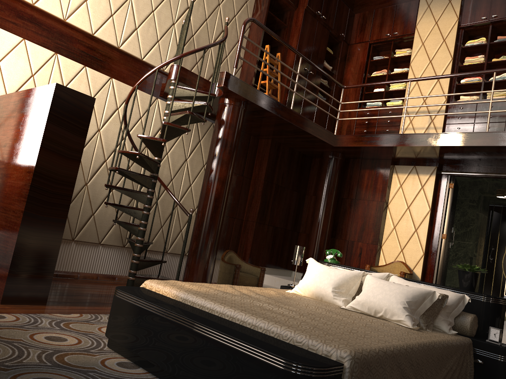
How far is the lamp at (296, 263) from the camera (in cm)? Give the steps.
Opposite edges: (300, 246), (291, 288)
Actual size ≈ 40.5 cm
Apparent size = √((300 − 291)² + (288 − 246)²) = 43 px
Focal length ≈ 440 px
Distance from the camera = focal length × actual size ÷ apparent size = 440 × 40.5 ÷ 43 = 414.4 cm
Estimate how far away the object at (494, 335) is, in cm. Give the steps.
Opposite edges: (496, 327), (494, 343)
Actual size ≈ 10.3 cm
Apparent size = √((496 − 494)² + (343 − 327)²) = 16 px
Distance from the camera = focal length × actual size ÷ apparent size = 440 × 10.3 ÷ 16 = 283.2 cm
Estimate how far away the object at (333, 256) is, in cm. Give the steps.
Opposite edges: (325, 252), (342, 255)
Actual size ≈ 16.9 cm
Apparent size = √((342 − 325)² + (255 − 252)²) = 17 px
Distance from the camera = focal length × actual size ÷ apparent size = 440 × 16.9 ÷ 17 = 437.4 cm
